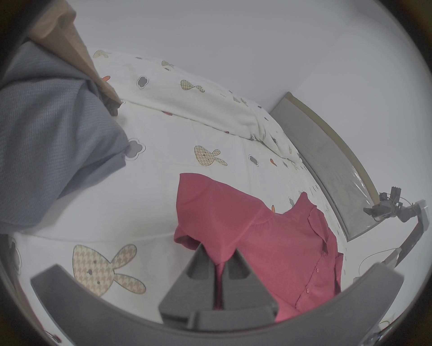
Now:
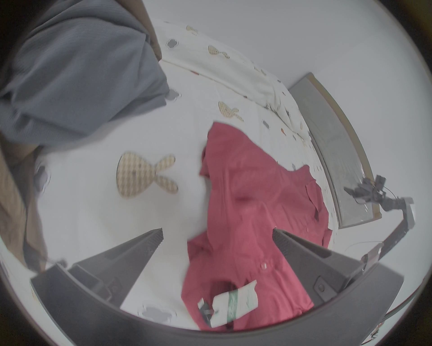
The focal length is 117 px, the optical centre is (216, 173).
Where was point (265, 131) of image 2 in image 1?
[254, 170]
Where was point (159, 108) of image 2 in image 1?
[117, 172]
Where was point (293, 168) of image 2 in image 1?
[291, 203]
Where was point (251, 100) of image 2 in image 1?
[234, 134]
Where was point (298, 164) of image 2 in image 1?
[295, 195]
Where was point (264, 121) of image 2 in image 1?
[251, 157]
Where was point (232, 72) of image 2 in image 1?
[210, 107]
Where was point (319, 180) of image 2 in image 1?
[319, 202]
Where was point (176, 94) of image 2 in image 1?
[139, 147]
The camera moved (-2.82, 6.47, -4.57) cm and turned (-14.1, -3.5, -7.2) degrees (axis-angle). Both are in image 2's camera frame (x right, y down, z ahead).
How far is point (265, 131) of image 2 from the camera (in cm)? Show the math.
In image 1: (254, 170)
Lens distortion: too large to triangulate
Depth ~ 36.0 cm
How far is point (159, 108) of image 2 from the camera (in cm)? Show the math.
In image 1: (117, 172)
Lens distortion: too large to triangulate
Depth ~ 18.2 cm
